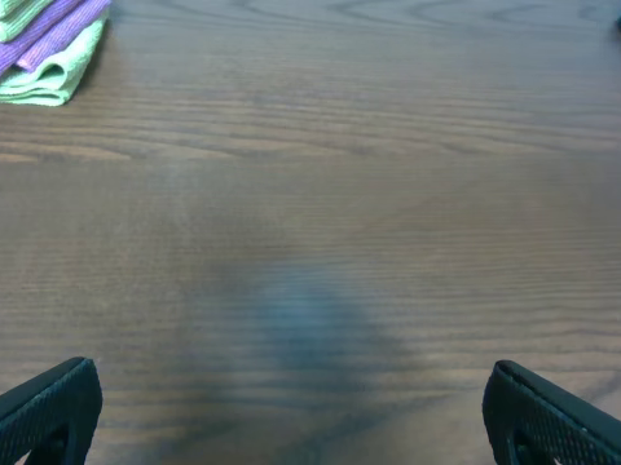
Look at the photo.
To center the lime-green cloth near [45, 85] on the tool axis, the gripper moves 18.1cm left and 3.5cm up.
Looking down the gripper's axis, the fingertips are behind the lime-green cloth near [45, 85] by 25.6cm.
